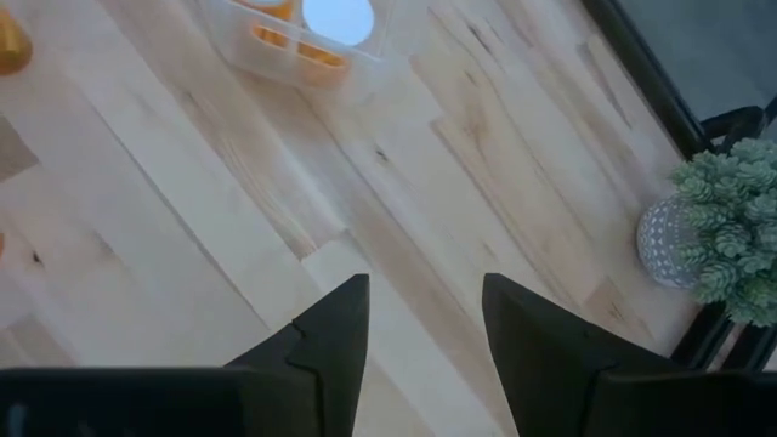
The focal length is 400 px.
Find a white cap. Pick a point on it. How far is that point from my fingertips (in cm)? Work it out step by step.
Where the fingertips would meet: pixel (428, 287), depth ≈ 10.9 cm
White cap: pixel (338, 18), depth ≈ 24.4 cm
Forward = object depth - fingertip depth = 24.4 - 10.9 = 13.5 cm
Right of the fingertips ≈ -4.3 cm
Down from the fingertips ≈ -14.4 cm
Total distance = √(forward² + right² + down²) = √(13.5² + (-4.3)² + (-14.4)²) = 20.2 cm
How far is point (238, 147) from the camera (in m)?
0.282
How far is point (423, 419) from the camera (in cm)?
29.6
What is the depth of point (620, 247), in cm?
38.6
